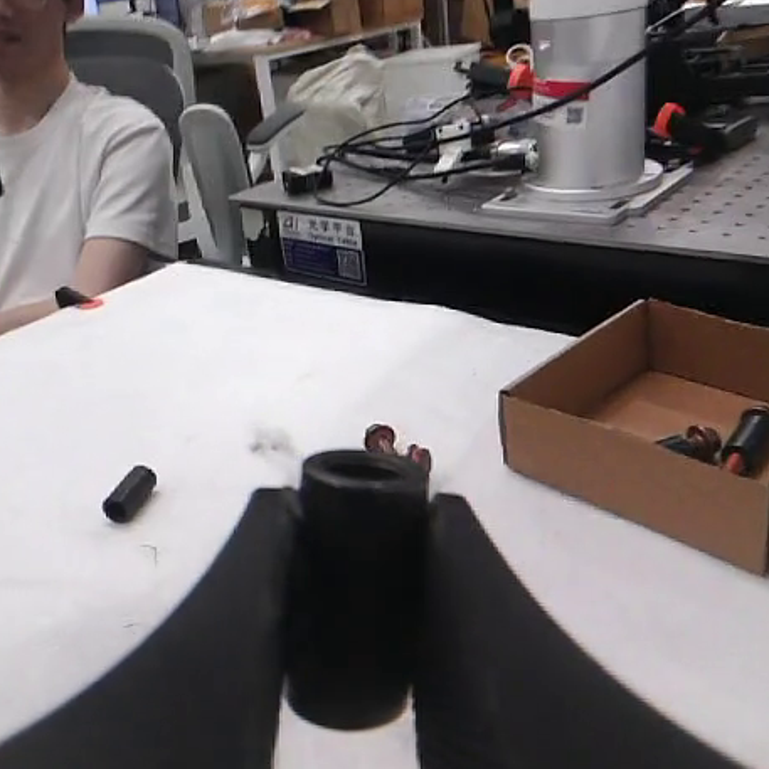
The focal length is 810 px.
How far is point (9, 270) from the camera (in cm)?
109.0
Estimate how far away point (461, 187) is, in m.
0.820
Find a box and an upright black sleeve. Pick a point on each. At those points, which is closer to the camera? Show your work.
Box: at (635, 465), depth ≈ 40.1 cm
Upright black sleeve: at (354, 601), depth ≈ 10.3 cm
Depths: 10.3 < 40.1
Closer: upright black sleeve
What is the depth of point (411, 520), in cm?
10.5
